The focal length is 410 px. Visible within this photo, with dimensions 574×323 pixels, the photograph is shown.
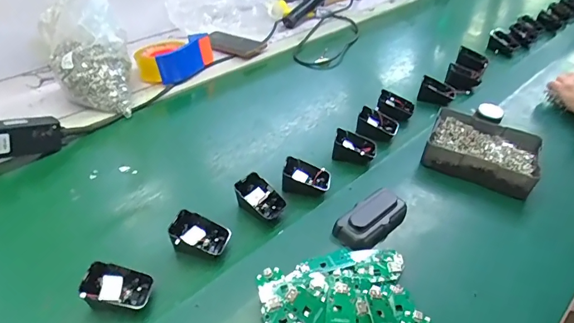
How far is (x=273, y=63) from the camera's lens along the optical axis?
0.977m

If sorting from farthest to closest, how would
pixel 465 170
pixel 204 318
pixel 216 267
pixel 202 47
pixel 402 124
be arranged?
1. pixel 202 47
2. pixel 402 124
3. pixel 465 170
4. pixel 216 267
5. pixel 204 318

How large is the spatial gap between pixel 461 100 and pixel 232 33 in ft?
1.889

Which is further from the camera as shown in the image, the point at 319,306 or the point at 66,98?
the point at 66,98

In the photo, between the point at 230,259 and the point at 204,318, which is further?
the point at 230,259

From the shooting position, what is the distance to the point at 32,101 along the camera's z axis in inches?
30.13

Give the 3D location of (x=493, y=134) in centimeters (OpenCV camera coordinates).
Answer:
(33.8, -4.4, 67.1)

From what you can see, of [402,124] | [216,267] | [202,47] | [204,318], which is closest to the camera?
[204,318]

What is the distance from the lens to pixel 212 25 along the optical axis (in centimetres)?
103.6

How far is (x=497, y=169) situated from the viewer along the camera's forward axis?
1.953ft

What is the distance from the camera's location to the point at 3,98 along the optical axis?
0.778m

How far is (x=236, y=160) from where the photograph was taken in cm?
65.1

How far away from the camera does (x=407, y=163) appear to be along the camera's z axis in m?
0.650

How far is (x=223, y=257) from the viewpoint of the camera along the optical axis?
0.508 metres

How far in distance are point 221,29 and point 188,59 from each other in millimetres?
241

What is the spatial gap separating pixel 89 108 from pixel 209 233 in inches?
15.52

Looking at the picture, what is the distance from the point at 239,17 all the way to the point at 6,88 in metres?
0.563

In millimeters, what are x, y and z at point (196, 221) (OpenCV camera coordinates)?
(-113, 75, 513)

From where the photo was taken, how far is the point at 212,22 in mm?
1046

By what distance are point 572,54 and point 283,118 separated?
0.790m

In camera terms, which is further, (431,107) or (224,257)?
(431,107)

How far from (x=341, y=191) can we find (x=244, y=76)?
0.498 m

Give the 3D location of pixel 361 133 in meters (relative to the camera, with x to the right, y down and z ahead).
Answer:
(0.126, -0.047, 0.695)
